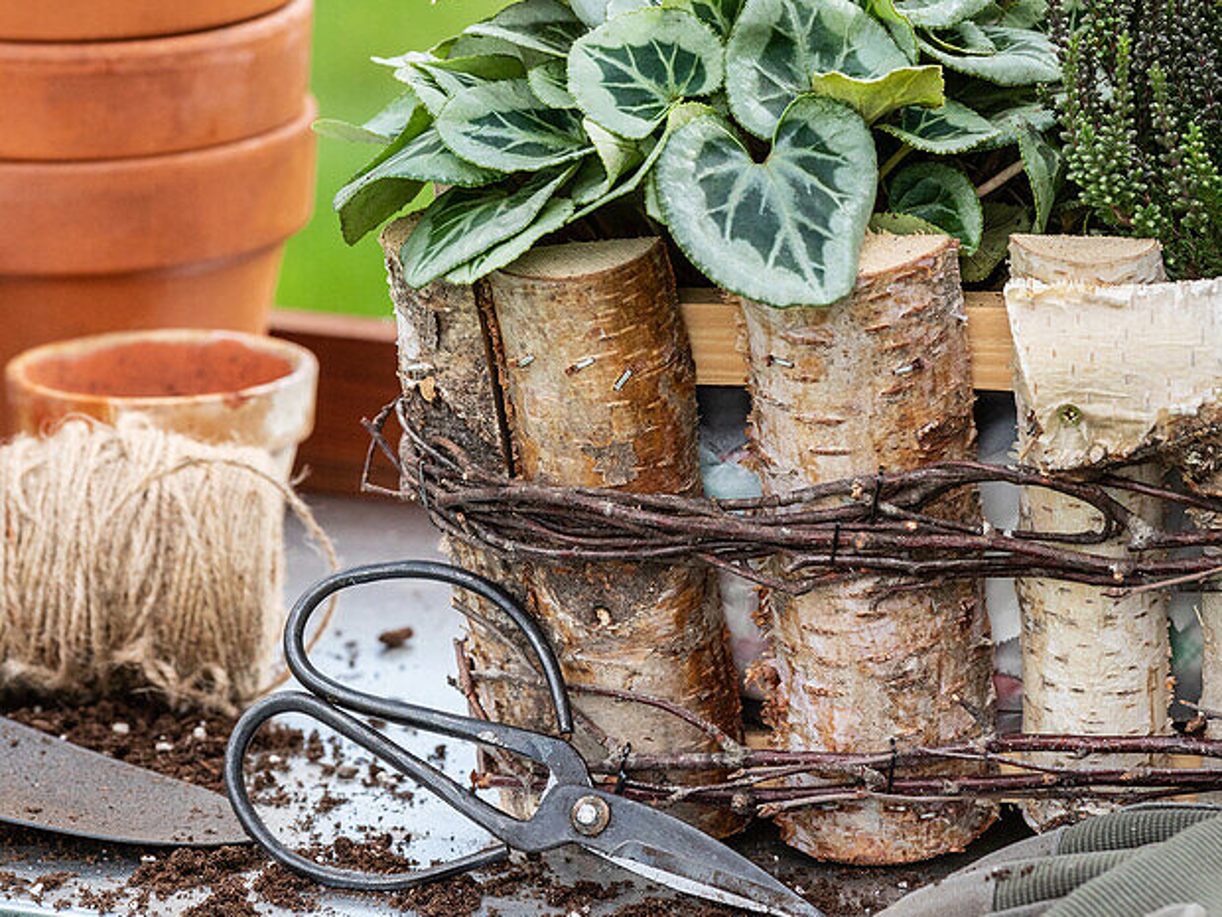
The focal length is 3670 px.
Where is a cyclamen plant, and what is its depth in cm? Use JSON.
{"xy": [728, 30], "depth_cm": 113.2}
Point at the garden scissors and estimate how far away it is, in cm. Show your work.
Location: (546, 752)
Edge pixels: (265, 695), (820, 916)
Size in pixels = sqrt((820 - 265)^2 + (916 - 695)^2) = 597 px
Physical size ≈ 17.8 cm
Depth = focal length * physical size / size in pixels = 3670 * 17.8 / 597 = 109.4 cm
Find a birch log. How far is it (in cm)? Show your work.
Location: (868, 626)
Edge pixels: (864, 243), (882, 860)
Size in pixels = sqrt((882 - 864)^2 + (860 - 243)^2) = 617 px
Physical size ≈ 18.4 cm
Depth = focal length * physical size / size in pixels = 3670 * 18.4 / 617 = 109.4 cm
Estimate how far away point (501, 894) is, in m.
1.11
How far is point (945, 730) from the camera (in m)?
1.11
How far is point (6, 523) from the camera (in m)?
1.27
